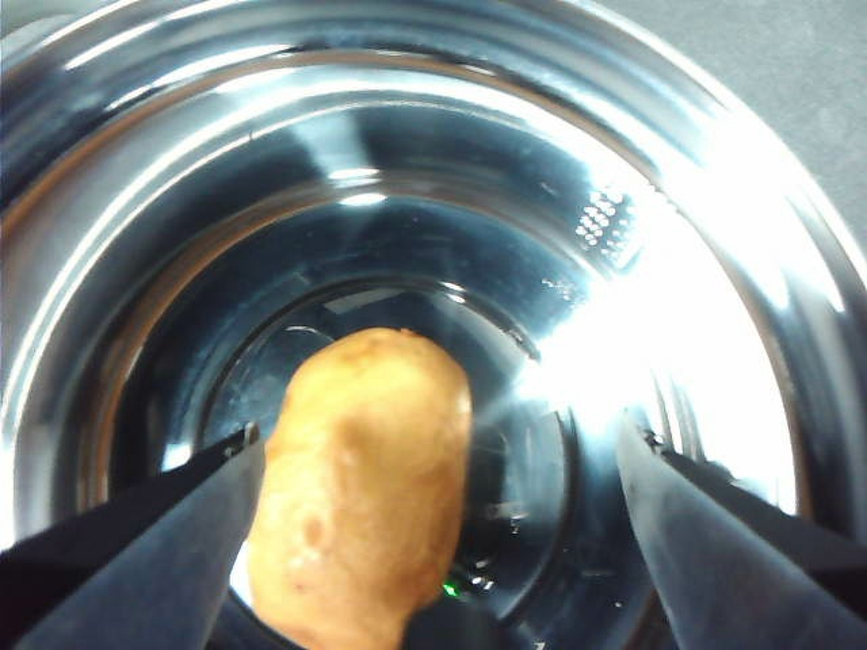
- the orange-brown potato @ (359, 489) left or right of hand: Left.
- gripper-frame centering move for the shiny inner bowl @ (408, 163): 1.1cm left; 5.0cm up.
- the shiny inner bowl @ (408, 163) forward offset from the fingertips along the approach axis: 8.1cm.
